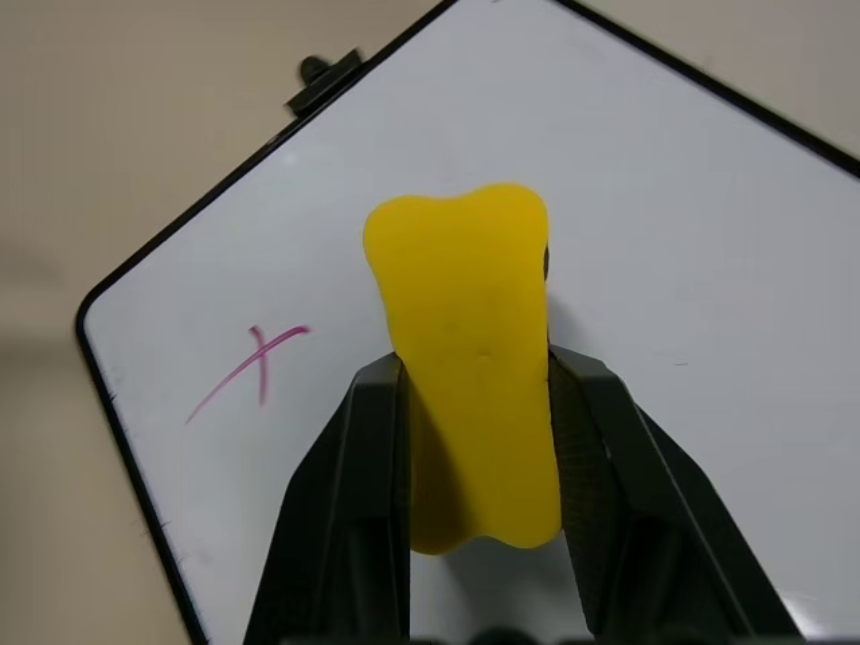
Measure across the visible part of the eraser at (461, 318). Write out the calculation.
True size: about 6.2 cm
Edges: (453, 197), (476, 536)
Size in the image = sqrt((476 - 453)^2 + (536 - 197)^2) = 340 px
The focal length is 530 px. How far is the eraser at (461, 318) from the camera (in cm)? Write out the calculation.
Distance from the camera = focal length * true size / size in the image = 530 * 6.2 / 340 = 9.7 cm
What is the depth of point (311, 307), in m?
0.16
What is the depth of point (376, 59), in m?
0.18
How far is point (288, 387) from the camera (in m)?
0.15
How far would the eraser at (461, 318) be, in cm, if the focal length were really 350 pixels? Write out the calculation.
Distance from the camera = focal length * true size / size in the image = 350 * 6.2 / 340 = 6.4 cm
